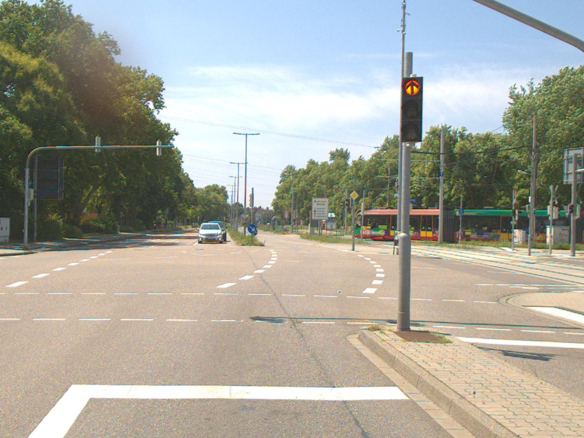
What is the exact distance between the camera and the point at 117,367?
7841mm

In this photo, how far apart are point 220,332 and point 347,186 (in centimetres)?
3698

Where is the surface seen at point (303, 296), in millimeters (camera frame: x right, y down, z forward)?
(235, 1533, 15980)

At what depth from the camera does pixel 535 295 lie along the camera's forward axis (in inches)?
744

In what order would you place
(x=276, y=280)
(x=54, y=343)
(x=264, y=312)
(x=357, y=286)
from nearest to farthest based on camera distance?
1. (x=54, y=343)
2. (x=264, y=312)
3. (x=357, y=286)
4. (x=276, y=280)

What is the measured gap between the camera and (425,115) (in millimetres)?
9928

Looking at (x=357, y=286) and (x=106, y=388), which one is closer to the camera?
(x=106, y=388)

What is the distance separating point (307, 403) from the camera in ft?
21.4

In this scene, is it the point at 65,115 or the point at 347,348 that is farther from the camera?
the point at 65,115

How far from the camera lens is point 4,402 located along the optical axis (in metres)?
6.31

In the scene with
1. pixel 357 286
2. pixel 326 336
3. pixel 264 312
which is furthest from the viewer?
pixel 357 286

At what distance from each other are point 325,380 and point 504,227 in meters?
70.0

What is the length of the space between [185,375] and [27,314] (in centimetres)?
572

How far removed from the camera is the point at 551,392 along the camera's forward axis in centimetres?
661

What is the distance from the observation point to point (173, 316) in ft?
40.2

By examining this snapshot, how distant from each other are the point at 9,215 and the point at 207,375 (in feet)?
136

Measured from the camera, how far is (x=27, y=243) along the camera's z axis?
4044cm

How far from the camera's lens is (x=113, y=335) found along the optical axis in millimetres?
10028

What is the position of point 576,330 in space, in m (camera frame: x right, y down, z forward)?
(4.54, 1.71, 12.51)

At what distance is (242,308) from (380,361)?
5269mm

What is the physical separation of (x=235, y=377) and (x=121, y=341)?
2.65 m

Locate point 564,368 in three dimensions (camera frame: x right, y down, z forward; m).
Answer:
(3.02, 1.58, 8.69)

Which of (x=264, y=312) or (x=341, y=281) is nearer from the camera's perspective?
(x=264, y=312)
